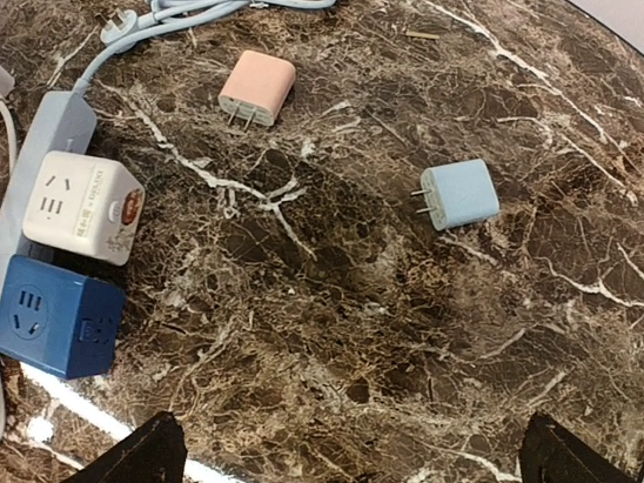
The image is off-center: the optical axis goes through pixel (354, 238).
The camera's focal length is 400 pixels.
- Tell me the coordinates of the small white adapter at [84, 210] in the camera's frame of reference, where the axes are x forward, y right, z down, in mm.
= (191, -150, -15)
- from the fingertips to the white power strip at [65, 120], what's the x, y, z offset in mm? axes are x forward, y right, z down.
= (117, -189, -129)
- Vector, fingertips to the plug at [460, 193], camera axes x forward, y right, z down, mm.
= (168, 71, -82)
